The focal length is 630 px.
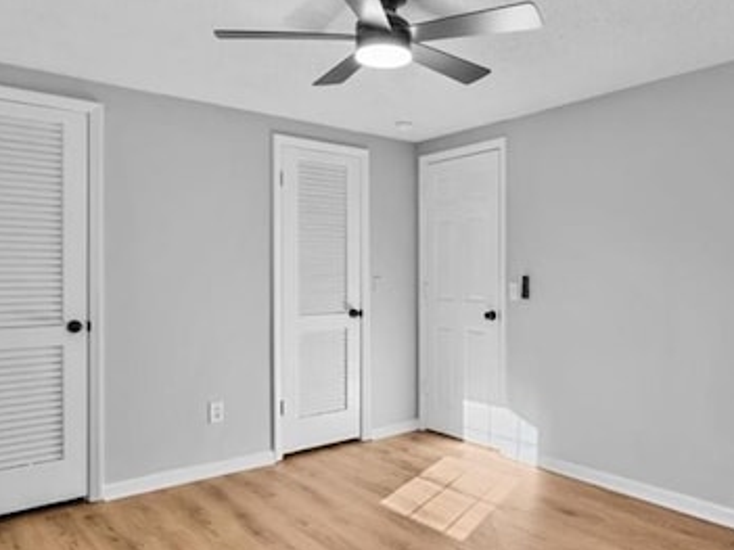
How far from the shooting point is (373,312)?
4.88m

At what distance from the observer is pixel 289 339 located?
4454mm

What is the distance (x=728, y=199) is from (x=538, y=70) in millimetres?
1188

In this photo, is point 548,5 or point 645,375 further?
point 645,375

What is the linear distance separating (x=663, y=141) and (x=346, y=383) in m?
2.77

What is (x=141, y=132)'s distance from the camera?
12.8 feet

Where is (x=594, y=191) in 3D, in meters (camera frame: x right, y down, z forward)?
(1.40, -0.51, 3.68)

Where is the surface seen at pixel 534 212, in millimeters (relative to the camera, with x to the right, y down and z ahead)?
(1128, -421, 4081)

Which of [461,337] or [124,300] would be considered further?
[461,337]

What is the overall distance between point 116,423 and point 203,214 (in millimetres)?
1333

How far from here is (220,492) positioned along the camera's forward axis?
383 cm

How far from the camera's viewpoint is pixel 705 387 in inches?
122

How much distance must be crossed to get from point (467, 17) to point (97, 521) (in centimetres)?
308

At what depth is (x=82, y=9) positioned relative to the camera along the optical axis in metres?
2.75

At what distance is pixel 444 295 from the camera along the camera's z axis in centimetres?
485

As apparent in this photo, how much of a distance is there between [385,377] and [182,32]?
2932 mm

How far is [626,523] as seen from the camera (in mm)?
3082

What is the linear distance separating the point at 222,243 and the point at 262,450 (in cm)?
141

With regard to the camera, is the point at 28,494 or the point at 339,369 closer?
the point at 28,494

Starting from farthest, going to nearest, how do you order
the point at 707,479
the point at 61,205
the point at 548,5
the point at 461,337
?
1. the point at 461,337
2. the point at 61,205
3. the point at 707,479
4. the point at 548,5

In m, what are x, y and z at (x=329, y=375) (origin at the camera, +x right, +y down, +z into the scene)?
(-0.25, 0.73, 4.66)

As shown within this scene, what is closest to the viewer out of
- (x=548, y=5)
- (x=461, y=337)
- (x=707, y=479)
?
(x=548, y=5)

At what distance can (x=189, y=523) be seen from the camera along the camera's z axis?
11.1 feet
